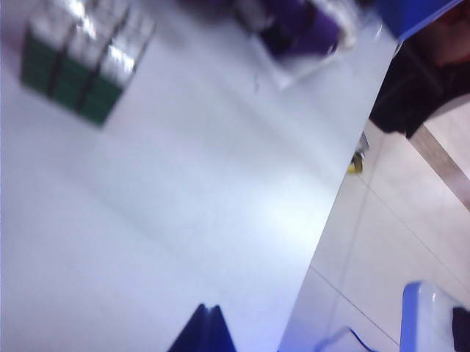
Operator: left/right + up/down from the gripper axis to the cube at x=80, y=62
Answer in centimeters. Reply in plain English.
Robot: To center the cube at x=80, y=62 on the tool axis, the gripper moves 8.2 centimetres left and 4.4 centimetres up.
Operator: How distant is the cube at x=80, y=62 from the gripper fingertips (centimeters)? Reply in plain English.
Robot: The distance from the fingertips to the cube at x=80, y=62 is 16.0 centimetres.
